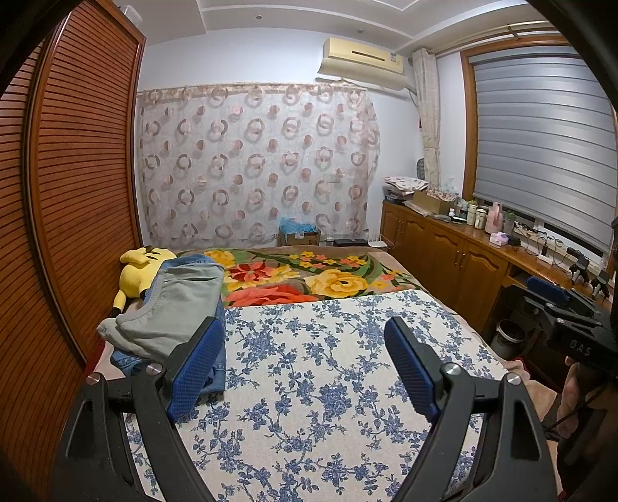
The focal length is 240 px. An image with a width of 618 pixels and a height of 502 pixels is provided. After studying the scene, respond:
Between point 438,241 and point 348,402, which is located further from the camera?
point 438,241

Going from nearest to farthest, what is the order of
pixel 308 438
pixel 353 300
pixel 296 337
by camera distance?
1. pixel 308 438
2. pixel 296 337
3. pixel 353 300

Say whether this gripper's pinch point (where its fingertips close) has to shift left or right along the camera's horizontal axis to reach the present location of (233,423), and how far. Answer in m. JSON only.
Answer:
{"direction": "left", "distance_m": 0.092}

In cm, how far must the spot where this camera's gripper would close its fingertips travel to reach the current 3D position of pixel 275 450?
22.3

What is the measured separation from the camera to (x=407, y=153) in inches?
81.47

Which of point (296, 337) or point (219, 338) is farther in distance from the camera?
point (296, 337)

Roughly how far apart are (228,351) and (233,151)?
183.3cm

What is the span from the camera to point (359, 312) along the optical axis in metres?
0.504

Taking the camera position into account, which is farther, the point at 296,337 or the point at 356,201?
the point at 356,201

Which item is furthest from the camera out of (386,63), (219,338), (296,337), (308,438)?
(386,63)

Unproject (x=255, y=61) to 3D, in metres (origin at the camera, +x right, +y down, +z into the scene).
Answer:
(-0.407, -1.732, 1.517)

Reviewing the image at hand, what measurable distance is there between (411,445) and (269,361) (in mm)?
260

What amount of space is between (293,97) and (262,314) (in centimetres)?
194.4

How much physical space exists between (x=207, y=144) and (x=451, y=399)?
212.9cm

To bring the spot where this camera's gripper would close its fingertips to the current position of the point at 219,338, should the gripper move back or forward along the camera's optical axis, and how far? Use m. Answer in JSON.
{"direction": "back", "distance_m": 0.021}

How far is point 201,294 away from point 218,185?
5.807 ft

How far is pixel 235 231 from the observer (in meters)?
2.066

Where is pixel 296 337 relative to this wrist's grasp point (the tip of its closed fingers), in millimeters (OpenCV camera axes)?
(-11, 108, 298)

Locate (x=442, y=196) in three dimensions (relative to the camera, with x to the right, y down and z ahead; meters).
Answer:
(1.144, -0.523, 1.667)

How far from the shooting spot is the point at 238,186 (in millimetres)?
1924

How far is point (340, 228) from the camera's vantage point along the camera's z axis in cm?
221.3

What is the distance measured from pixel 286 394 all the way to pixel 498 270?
1.365m

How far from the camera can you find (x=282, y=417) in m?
0.274

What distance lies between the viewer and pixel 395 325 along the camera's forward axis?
0.330ft

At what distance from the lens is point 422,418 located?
10.06 inches

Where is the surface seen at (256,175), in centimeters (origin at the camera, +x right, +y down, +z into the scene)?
(-39.1, -72.1, 192.4)

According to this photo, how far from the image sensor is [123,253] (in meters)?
0.904
